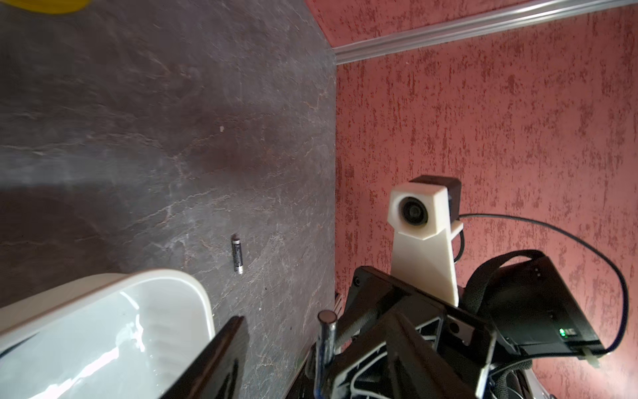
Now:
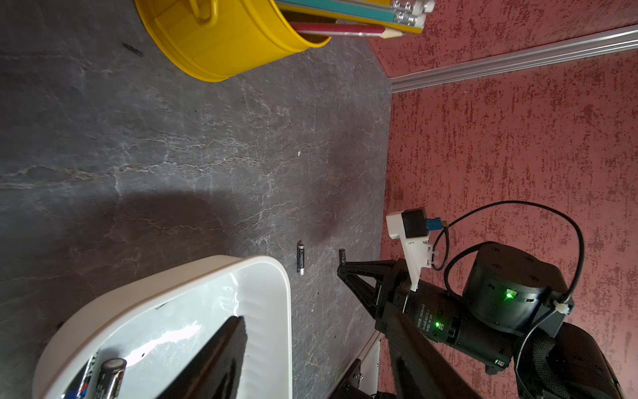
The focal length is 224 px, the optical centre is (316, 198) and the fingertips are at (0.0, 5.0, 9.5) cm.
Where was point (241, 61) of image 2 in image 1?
out of view
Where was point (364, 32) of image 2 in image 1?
out of view
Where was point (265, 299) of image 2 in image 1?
[179, 319]
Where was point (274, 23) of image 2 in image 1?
out of view
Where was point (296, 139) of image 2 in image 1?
[215, 110]
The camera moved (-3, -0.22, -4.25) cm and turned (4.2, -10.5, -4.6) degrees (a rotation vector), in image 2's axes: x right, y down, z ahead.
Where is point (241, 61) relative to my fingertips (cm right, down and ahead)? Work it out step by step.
Match in image 1: out of view, so can't triangulate
Estimated depth ≈ 16.5 cm
Right of the camera ≈ -5.5 cm
Down from the camera ≈ -9.4 cm
From the fingertips = (right, down, depth) - fingertips = (-5.5, -9.4, 16.5) - (0.0, 5.0, 9.5) = (-5.5, -14.4, 7.0) cm
Would closing now pinch that exact spot? no
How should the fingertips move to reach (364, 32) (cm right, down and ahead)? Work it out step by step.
Match in image 1: out of view, so can't triangulate
Estimated depth ≈ 15.6 cm
Right of the camera ≈ 3.3 cm
Down from the camera ≈ -10.8 cm
From the fingertips = (right, down, depth) - fingertips = (3.3, -10.8, 15.6) - (0.0, 5.0, 9.5) = (3.3, -15.8, 6.1) cm
Would closing now pinch that exact spot? no
